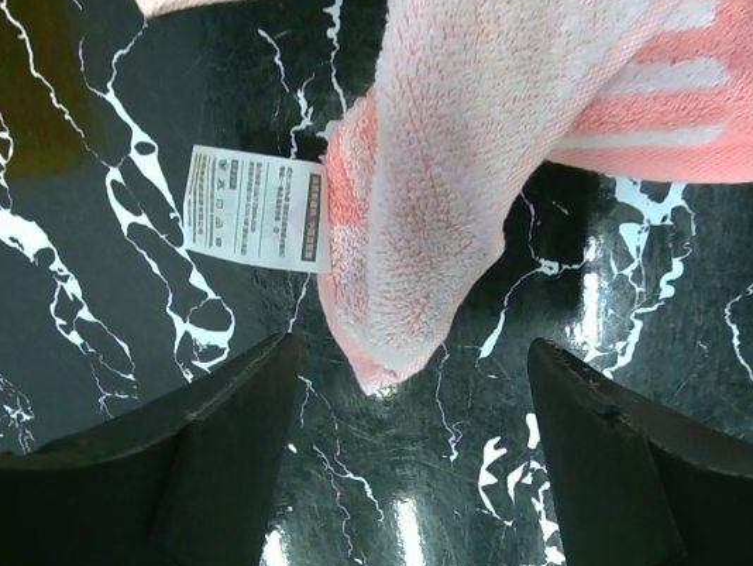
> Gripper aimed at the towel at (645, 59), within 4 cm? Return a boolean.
false
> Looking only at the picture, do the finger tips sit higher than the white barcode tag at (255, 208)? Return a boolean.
false
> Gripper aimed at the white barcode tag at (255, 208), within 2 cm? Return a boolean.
false
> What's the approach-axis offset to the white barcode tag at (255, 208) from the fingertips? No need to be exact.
about 3 cm
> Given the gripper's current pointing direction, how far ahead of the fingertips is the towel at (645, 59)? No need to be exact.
about 5 cm
